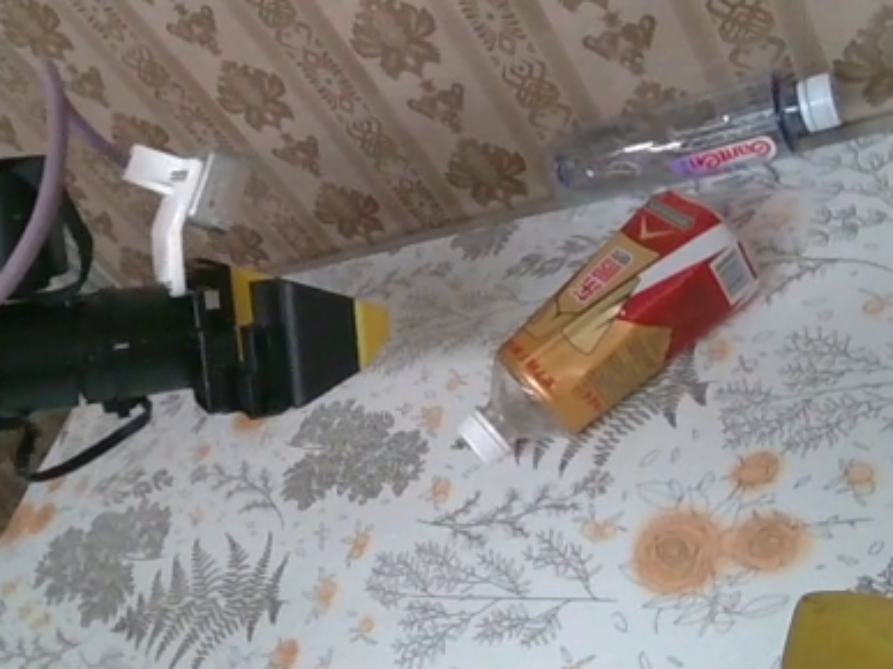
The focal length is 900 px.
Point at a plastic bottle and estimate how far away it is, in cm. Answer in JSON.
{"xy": [744, 125], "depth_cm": 54.9}
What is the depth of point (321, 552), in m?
0.578
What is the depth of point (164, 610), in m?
0.633
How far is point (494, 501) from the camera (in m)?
0.522
